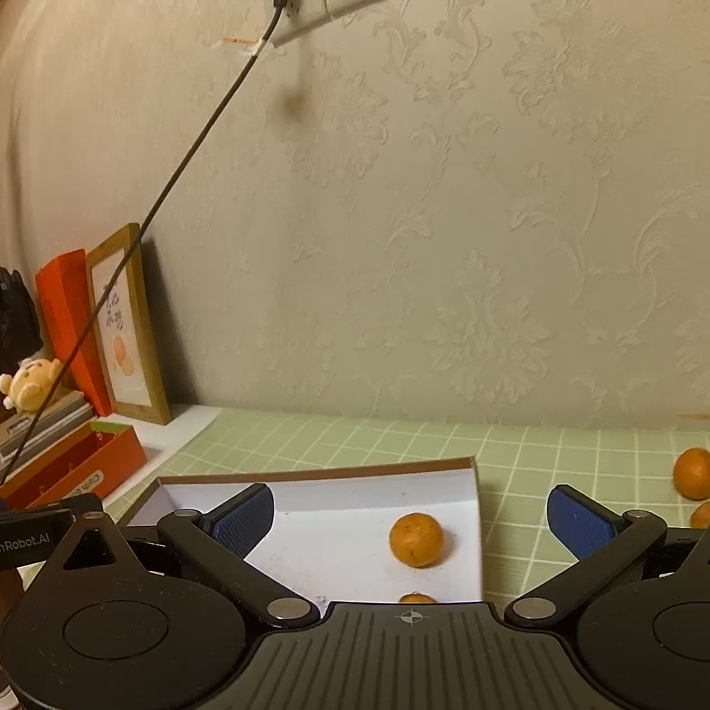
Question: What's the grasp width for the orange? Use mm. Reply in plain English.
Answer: For the orange, the width is 41 millimeters.

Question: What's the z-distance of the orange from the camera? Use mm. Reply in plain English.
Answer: The distance between the lens and the orange is 274 millimeters.

